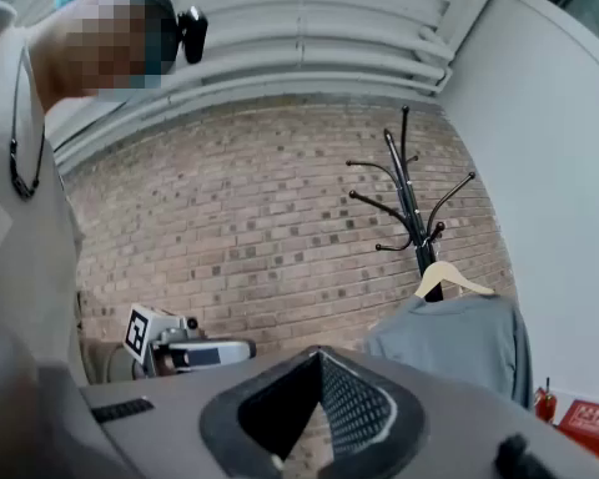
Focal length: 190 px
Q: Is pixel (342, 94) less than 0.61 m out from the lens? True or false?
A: False.
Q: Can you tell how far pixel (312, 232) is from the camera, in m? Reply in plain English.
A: Pixel (312, 232) lies at roughly 0.876 m from the camera.
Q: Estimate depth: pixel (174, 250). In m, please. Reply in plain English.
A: In this image, the depth of pixel (174, 250) is roughly 0.863 m.
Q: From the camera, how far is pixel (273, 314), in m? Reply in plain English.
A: Pixel (273, 314) appears at a camera distance of 0.772 m.
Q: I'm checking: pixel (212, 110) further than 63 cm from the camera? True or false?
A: True.
